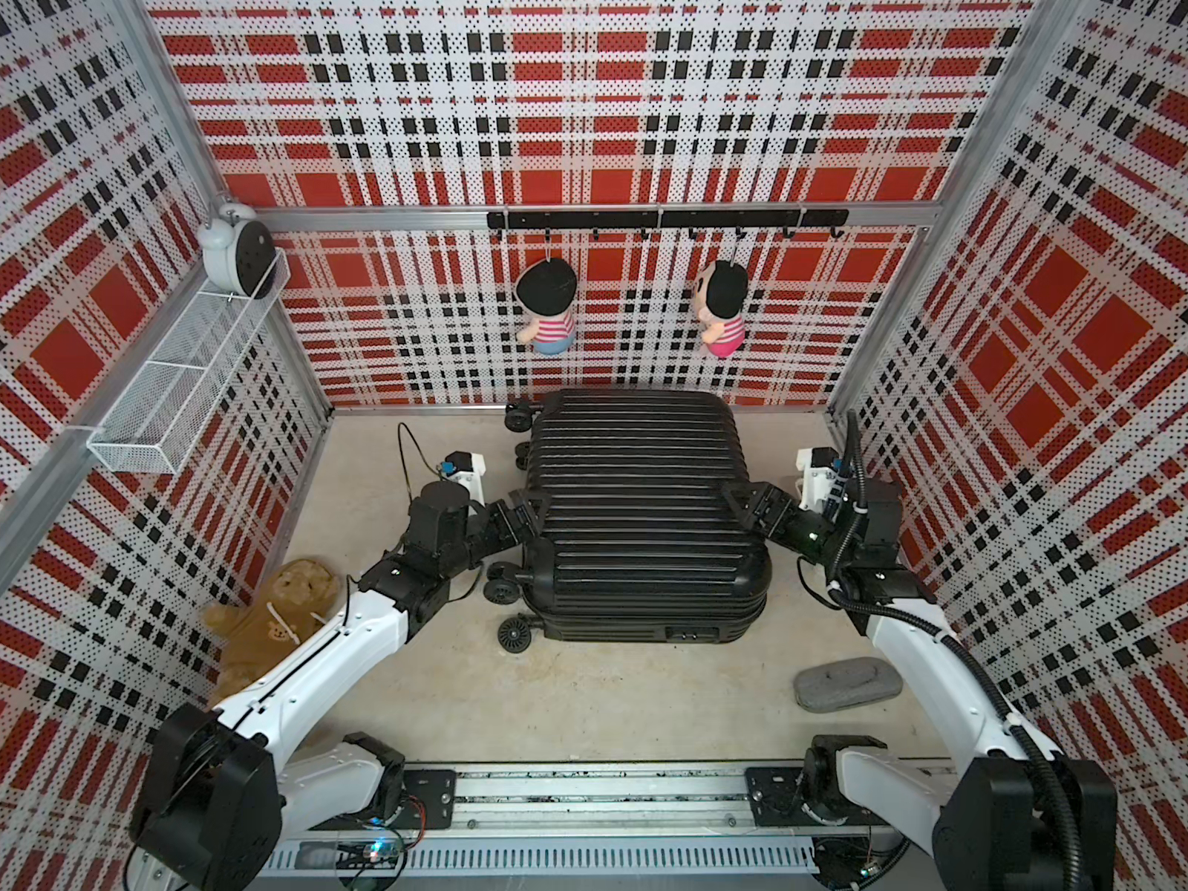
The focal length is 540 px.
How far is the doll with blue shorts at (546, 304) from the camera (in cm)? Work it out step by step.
Real size ≈ 9.8 cm
Edge pixels: (518, 304), (573, 304)
Size in pixels = 573 − 518 = 55 px
Distance = focal length × real size / size in pixels = 540 × 9.8 / 55 = 96.2 cm
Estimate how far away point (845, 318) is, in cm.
110.5
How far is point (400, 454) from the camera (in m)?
0.615
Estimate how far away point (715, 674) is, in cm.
86.7
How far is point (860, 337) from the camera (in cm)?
113.5
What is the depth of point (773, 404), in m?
1.273
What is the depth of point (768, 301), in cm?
108.2
